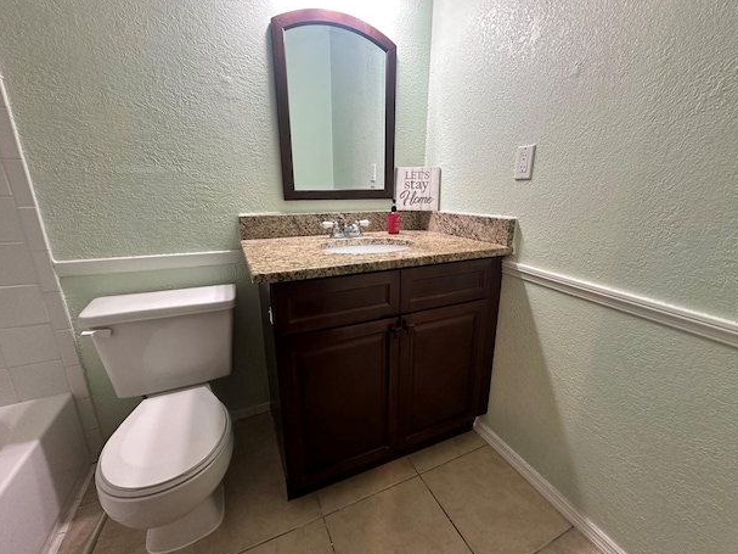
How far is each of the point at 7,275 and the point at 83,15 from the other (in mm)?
894

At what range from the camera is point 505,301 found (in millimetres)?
1298

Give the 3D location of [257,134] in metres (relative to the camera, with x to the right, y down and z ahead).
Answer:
(-0.46, -0.58, 1.35)

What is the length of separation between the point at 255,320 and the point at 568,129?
1411 millimetres

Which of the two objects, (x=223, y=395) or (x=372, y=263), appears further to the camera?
(x=223, y=395)

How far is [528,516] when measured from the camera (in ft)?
3.72

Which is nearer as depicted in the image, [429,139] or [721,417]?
[721,417]

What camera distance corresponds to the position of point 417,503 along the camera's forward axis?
1.19 m

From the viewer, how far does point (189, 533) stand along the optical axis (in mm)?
1067

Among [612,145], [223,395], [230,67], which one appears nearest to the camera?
[612,145]

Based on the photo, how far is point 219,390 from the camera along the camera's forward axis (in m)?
1.54

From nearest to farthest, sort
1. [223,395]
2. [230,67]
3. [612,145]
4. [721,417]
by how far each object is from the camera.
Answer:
[721,417], [612,145], [230,67], [223,395]

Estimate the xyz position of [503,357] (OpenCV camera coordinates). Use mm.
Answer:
(559, 331, 1334)

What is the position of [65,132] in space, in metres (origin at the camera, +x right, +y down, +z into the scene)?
(-1.02, -0.49, 1.11)

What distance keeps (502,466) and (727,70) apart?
1.40 m

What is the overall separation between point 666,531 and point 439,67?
183cm

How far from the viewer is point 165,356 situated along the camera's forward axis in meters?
1.17

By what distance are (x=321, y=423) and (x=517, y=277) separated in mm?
887

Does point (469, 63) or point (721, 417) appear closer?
point (721, 417)

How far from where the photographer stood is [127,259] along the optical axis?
126cm

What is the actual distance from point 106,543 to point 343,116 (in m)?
1.82

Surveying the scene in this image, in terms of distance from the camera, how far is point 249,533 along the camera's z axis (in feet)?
3.58

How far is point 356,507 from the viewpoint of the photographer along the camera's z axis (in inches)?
46.3
